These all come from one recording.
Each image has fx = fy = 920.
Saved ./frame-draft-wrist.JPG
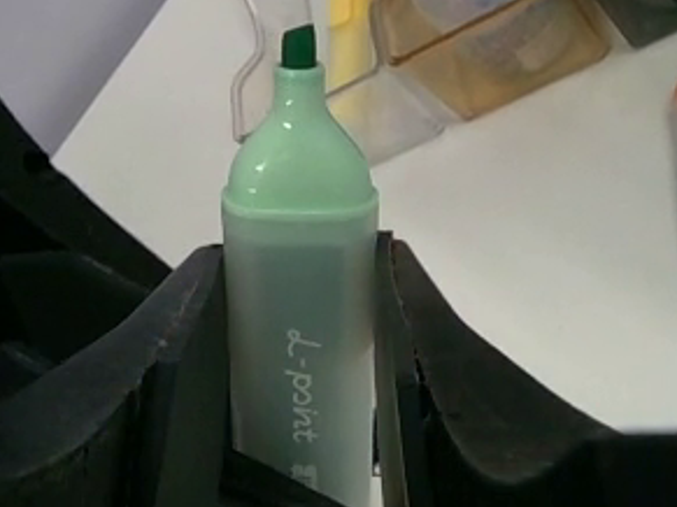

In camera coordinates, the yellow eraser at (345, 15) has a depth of 46.7 centimeters.
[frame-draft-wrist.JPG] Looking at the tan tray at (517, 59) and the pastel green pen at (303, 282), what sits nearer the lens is the pastel green pen.
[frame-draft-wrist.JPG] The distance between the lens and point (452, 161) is 41.9 centimeters.
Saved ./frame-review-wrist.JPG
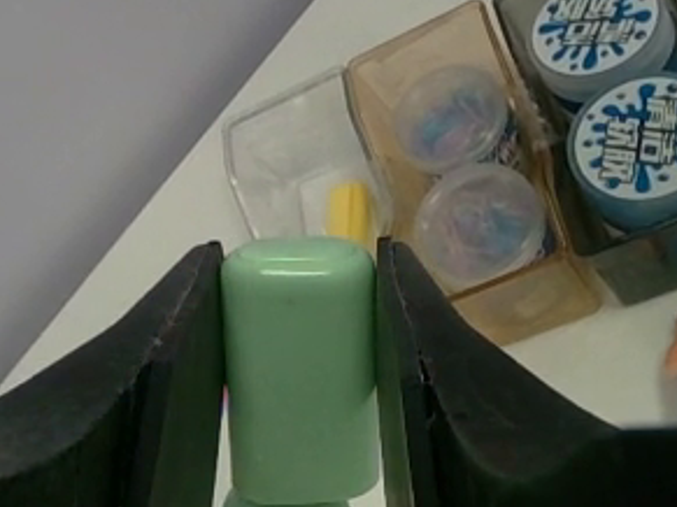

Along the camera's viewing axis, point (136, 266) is 59.5 centimeters out.
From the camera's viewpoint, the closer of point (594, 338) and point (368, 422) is point (368, 422).
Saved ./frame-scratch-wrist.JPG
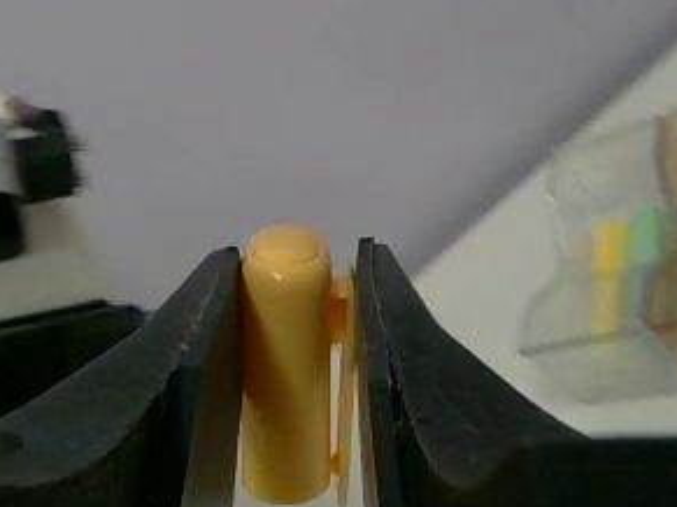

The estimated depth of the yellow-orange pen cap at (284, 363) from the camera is 10.3 centimeters.
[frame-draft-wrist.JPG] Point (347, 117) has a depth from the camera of 40.5 centimeters.
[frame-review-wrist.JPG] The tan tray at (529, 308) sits 41.6 centimeters from the camera.
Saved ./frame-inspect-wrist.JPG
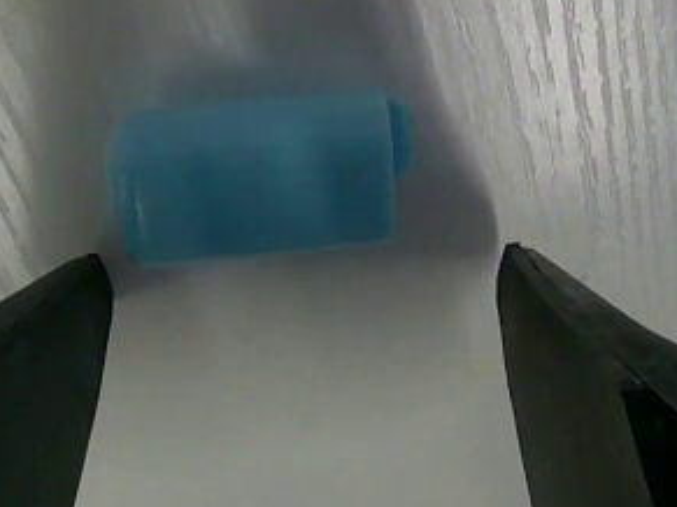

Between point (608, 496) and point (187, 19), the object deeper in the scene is point (187, 19).
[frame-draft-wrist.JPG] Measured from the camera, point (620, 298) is 35.4 centimeters away.
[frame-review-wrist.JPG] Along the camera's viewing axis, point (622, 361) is 41.1 centimeters out.
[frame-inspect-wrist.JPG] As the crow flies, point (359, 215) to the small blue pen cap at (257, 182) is 1.6 centimeters.
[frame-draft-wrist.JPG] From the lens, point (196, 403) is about 10.6 centimeters away.
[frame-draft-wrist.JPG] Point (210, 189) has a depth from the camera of 50.4 centimeters.
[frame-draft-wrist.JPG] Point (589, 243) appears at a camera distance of 36.8 centimeters.
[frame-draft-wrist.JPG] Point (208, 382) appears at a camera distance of 11.7 centimeters.
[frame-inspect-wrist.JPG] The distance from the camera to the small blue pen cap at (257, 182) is 13.3 centimeters.
